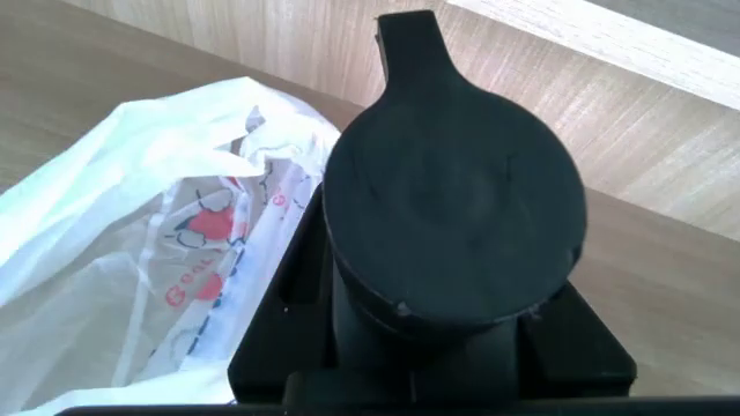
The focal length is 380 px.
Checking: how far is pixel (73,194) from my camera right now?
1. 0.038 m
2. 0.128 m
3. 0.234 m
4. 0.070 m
3
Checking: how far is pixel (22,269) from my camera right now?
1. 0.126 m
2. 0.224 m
2
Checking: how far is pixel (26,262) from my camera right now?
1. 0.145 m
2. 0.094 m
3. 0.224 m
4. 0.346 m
3
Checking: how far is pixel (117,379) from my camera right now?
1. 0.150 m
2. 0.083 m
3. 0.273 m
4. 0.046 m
3
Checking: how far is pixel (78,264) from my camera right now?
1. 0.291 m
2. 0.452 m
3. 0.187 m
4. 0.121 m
1
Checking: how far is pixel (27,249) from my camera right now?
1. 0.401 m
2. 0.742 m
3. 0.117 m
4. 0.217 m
4
